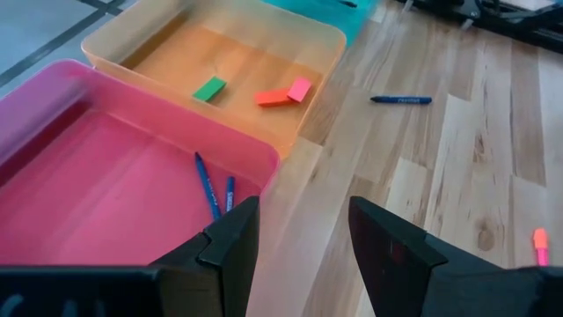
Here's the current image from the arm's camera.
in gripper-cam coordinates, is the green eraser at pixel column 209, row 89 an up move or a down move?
up
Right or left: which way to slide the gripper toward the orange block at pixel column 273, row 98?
left
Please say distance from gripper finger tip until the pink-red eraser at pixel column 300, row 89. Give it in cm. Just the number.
28.2
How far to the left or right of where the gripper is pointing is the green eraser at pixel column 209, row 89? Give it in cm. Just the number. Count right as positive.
-10.4
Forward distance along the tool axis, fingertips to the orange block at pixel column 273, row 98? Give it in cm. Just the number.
26.9
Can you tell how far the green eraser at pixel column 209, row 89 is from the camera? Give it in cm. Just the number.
35.7
